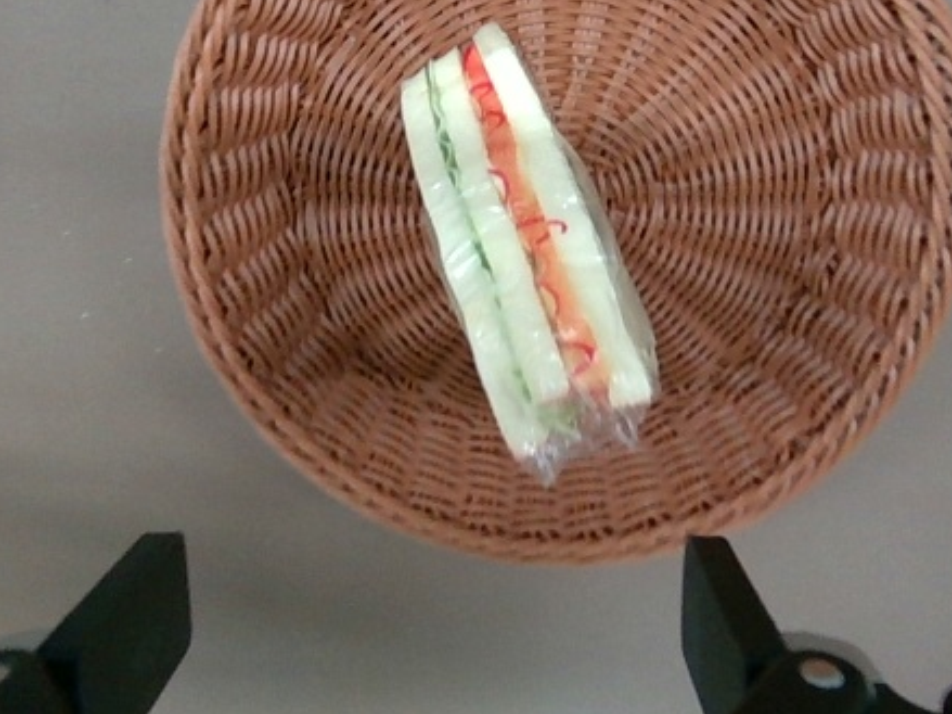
Relative to the end effector, the basket at (731,27) falls on the right.
The distance between the camera and the basket at (731,27) comes out to 319 mm.
Judging by the wrist camera, the tool tip reaches alignment with the basket at (731,27) by moving up.
